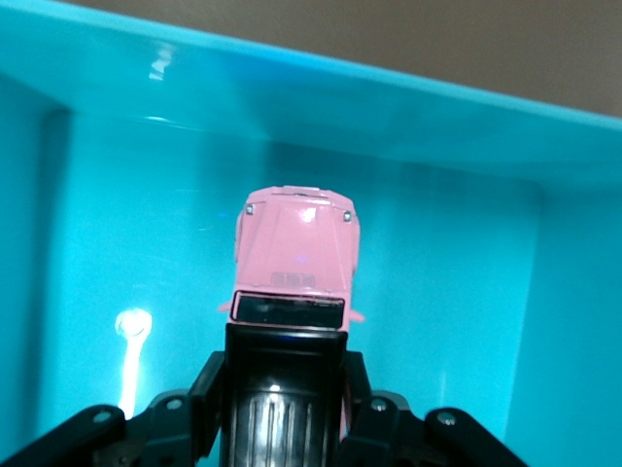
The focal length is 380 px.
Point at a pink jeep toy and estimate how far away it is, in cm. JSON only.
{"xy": [296, 235], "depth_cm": 15.2}
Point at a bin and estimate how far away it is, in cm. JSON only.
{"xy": [143, 126], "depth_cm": 19.9}
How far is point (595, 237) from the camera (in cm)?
21.5
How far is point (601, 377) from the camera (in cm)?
20.3
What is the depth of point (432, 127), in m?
0.17
